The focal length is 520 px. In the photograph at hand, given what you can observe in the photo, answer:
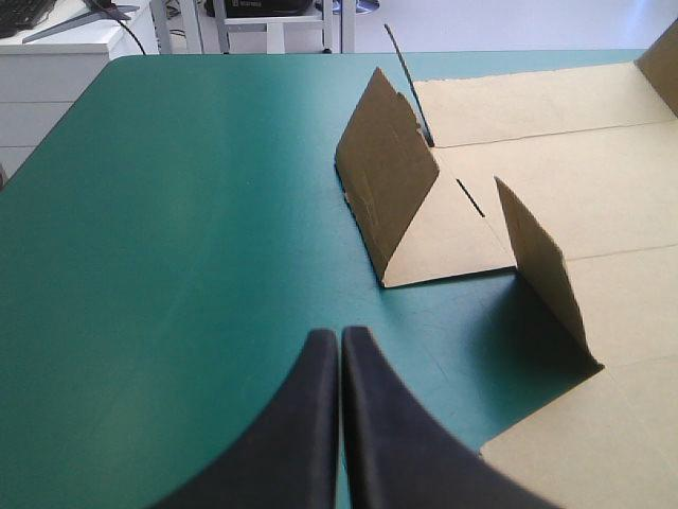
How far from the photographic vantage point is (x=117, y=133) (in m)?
0.562

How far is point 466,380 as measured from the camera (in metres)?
0.323

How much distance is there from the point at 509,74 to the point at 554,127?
130mm

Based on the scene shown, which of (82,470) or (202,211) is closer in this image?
(82,470)

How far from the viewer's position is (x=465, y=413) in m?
0.307

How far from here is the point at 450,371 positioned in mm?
328

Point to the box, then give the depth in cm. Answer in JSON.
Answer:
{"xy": [551, 137], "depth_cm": 54.3}

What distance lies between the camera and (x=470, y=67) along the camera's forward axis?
69.2 centimetres

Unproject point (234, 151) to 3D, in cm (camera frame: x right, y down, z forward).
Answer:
(-10.2, -7.8, 53.3)

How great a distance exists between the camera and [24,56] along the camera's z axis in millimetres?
1411

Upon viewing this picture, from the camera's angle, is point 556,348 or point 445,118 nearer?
point 556,348

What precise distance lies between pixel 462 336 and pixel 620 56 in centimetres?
55.7

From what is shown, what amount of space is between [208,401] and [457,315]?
0.566 ft

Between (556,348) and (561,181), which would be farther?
(561,181)

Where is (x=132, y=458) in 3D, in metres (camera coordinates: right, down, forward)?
(-0.111, 0.127, 0.290)

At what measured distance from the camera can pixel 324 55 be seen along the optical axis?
2.347ft

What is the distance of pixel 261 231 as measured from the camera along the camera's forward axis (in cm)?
43.5
